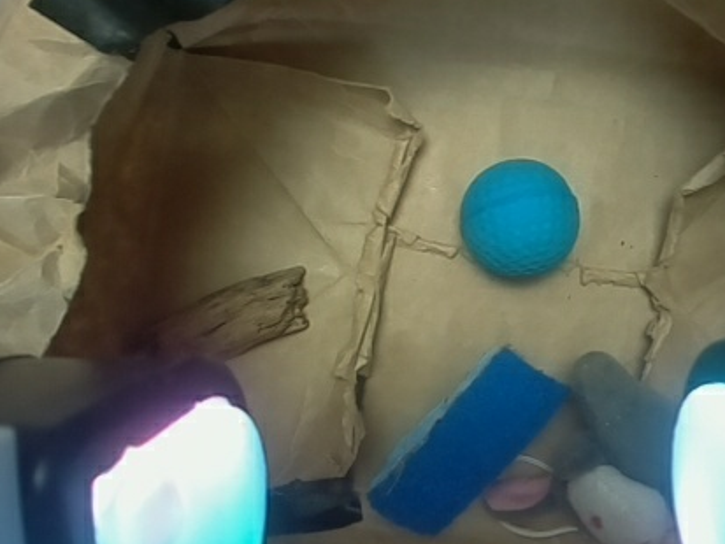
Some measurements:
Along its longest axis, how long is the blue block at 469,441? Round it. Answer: About 7 cm
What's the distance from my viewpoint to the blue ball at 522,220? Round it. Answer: About 19 cm
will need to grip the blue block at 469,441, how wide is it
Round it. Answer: About 3 cm
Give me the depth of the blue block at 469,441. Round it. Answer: About 20 cm
